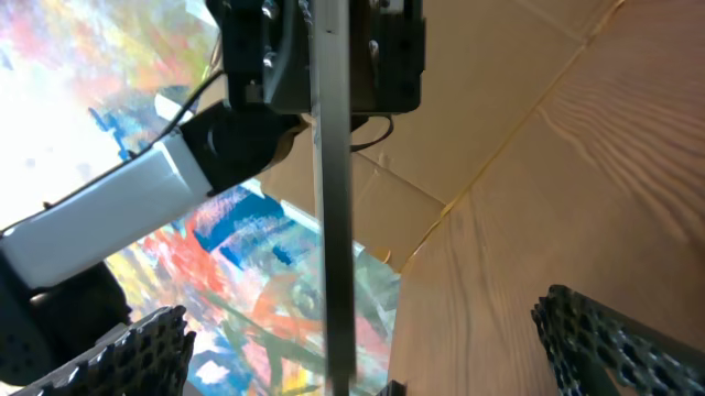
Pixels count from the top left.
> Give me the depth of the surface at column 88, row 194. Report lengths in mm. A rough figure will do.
257
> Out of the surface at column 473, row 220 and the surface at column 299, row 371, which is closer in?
surface at column 473, row 220
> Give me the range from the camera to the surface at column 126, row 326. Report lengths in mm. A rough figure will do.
318
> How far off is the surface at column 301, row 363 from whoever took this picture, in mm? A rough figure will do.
1117
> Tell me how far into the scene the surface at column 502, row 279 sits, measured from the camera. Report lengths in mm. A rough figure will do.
440
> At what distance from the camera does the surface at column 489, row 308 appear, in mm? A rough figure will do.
431
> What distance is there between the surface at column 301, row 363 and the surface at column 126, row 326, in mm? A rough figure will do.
899
